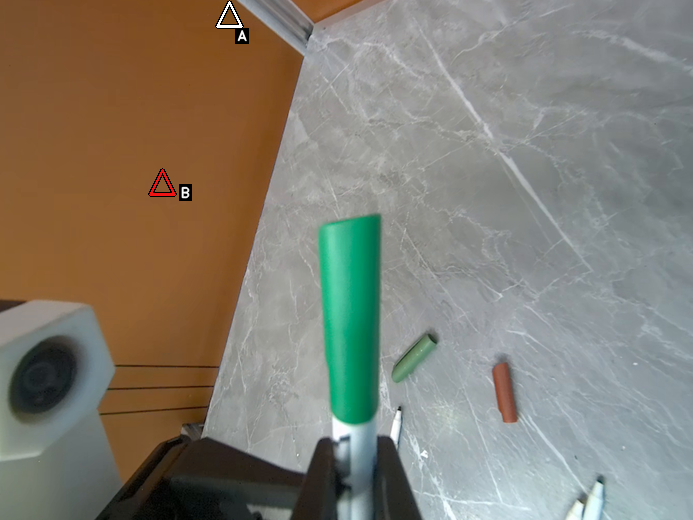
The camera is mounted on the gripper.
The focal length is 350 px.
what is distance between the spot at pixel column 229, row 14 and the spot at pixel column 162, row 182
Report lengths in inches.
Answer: 11.4
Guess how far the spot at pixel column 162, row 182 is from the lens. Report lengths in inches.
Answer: 22.0
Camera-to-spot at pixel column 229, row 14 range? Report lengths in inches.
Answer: 23.1
